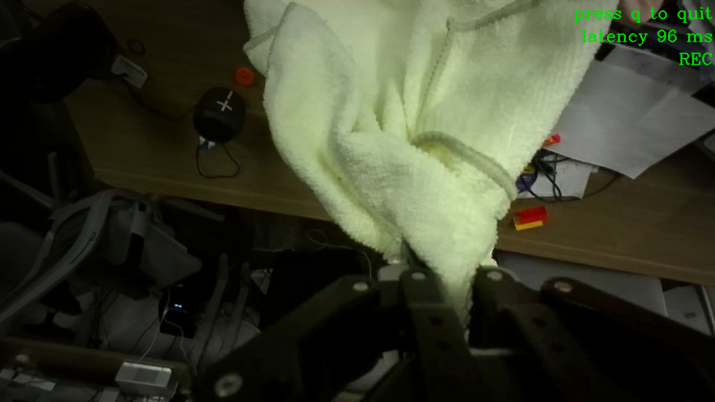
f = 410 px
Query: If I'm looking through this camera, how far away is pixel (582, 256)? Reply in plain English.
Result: 117.8 cm from the camera.
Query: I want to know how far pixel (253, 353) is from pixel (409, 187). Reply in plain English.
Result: It's about 7.8 cm.
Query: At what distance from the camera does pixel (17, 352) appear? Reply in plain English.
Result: The depth is 200.9 cm.
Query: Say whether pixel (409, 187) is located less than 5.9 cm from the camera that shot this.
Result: No
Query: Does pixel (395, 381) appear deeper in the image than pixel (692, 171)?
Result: No
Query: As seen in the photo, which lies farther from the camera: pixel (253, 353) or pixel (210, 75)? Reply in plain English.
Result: Pixel (210, 75) is further.
